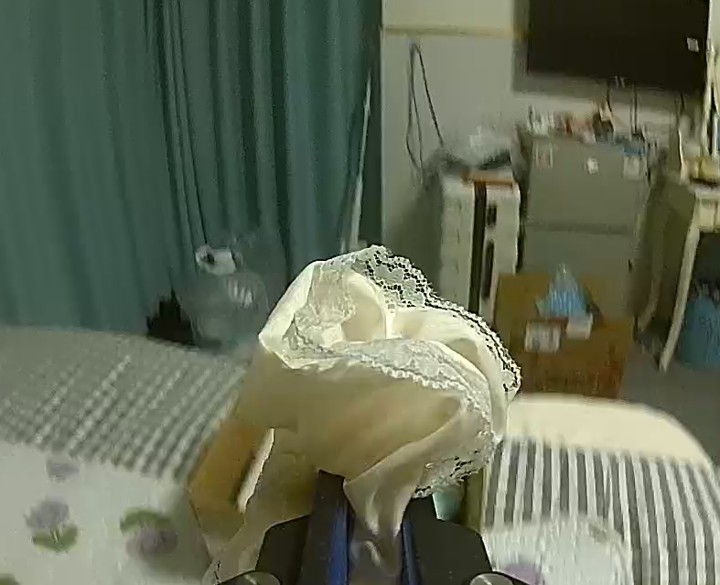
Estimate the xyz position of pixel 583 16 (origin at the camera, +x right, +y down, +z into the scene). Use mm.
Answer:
(820, -1039, 1805)

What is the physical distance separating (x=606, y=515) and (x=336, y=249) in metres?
2.027

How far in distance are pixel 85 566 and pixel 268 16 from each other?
217.2 centimetres

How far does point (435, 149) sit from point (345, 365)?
2164 millimetres

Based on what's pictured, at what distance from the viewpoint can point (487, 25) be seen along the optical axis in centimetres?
195.1

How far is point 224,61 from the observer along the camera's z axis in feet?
7.110

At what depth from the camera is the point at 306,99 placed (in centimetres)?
221.4

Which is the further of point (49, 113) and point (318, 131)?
point (318, 131)

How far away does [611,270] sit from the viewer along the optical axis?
1858 millimetres

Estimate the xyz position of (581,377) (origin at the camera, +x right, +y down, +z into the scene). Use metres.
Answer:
(0.678, 0.254, 1.619)

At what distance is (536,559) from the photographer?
1.423 feet

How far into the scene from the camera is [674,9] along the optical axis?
1.719 meters

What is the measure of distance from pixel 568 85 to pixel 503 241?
723mm

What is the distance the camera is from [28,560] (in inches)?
16.21

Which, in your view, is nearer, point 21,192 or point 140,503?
point 140,503

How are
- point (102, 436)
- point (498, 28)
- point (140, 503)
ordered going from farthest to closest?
point (498, 28)
point (102, 436)
point (140, 503)

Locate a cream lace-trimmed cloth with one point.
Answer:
(382, 395)

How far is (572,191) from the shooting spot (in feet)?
5.790
